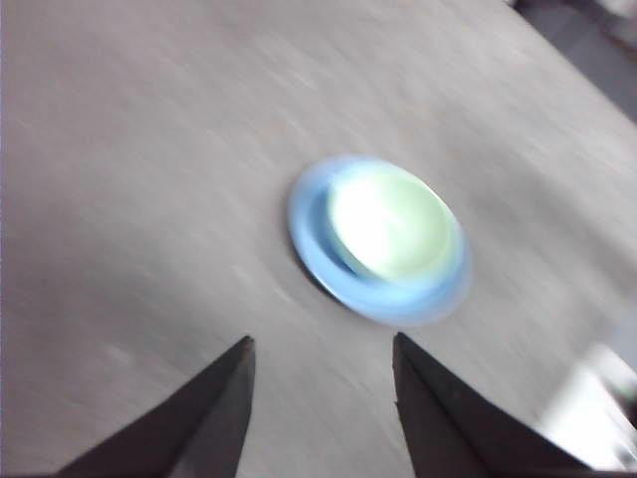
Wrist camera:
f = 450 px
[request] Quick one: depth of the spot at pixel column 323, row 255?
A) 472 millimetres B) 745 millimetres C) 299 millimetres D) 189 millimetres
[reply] A
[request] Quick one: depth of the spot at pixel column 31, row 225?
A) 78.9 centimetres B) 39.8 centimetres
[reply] B
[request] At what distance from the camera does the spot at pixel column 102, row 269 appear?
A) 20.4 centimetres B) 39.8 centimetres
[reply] B
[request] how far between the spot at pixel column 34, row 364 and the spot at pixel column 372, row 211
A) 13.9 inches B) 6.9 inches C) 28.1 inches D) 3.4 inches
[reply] A
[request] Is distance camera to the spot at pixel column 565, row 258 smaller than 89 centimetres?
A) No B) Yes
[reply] B
